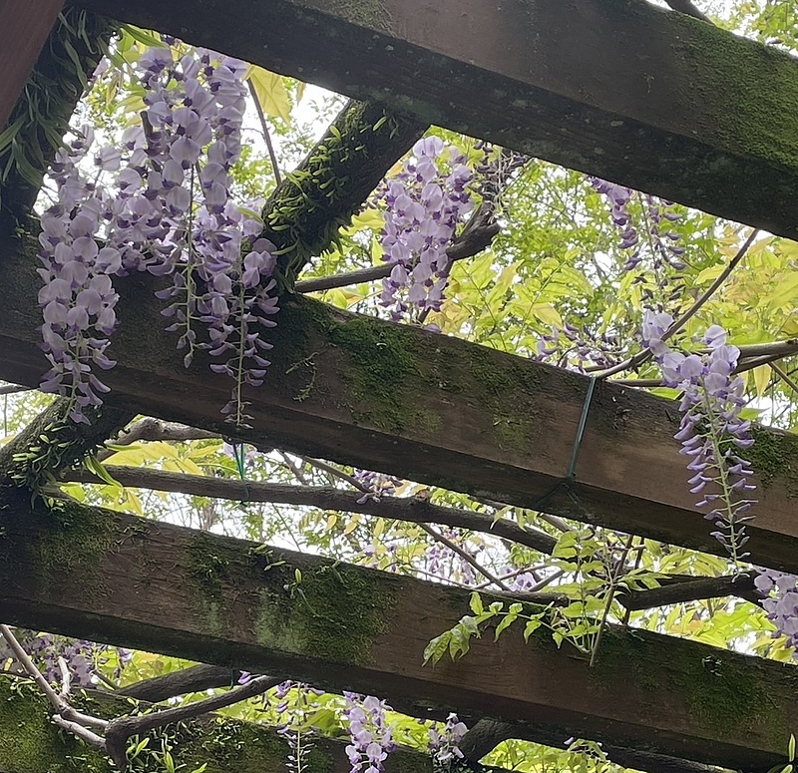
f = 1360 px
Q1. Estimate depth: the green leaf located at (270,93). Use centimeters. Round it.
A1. 118

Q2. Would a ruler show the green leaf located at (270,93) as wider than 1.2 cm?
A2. yes

